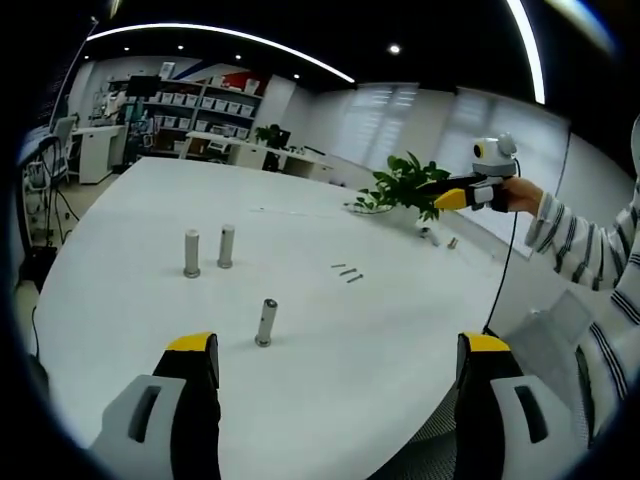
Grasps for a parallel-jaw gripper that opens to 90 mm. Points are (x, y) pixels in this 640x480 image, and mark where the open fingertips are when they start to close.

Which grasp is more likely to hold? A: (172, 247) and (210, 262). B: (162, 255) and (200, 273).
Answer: A

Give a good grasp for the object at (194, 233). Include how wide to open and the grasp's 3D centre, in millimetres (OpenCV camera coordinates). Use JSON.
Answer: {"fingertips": [[177, 252], [205, 253]], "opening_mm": 42, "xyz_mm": [-193, 11, 239]}

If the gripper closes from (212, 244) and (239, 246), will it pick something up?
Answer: Yes

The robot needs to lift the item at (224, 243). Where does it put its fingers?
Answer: [[213, 244], [239, 247]]

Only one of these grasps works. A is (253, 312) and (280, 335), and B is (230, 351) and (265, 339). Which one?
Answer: A

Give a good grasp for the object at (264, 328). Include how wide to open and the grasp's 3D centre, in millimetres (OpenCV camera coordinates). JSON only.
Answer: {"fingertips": [[261, 304], [271, 345]], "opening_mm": 56, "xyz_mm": [-70, 80, 198]}

